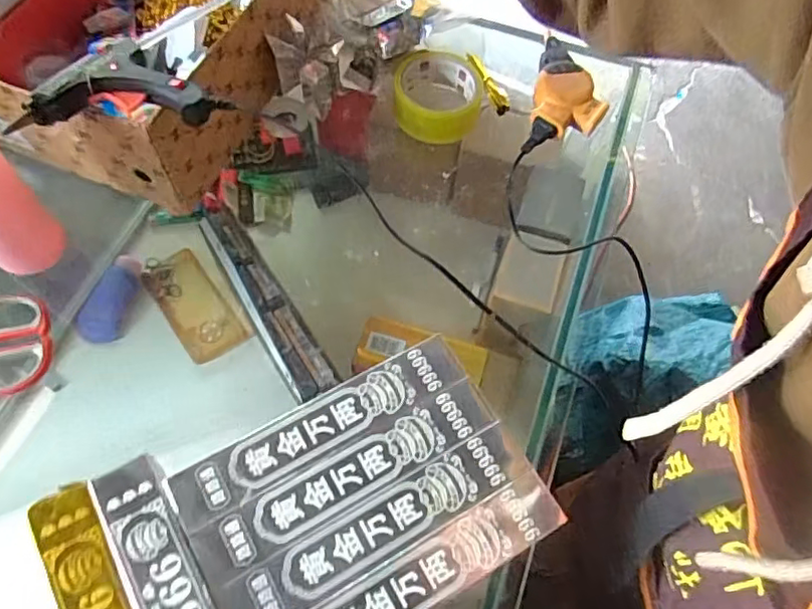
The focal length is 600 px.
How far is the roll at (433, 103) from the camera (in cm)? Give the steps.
Edges: (439, 50), (439, 145)
True size ≈ 10.2 cm
Size in pixels = 145 − 50 = 95 px
Distance = focal length × true size ÷ size in pixels = 600 × 10.2 ÷ 95 = 64.4 cm
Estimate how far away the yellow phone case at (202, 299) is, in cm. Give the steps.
Edges: (151, 260), (215, 359)
True size ≈ 15.6 cm
Size in pixels = √((215 − 151)² + (359 − 260)²) = 118 px
Distance = focal length × true size ÷ size in pixels = 600 × 15.6 ÷ 118 = 79.3 cm
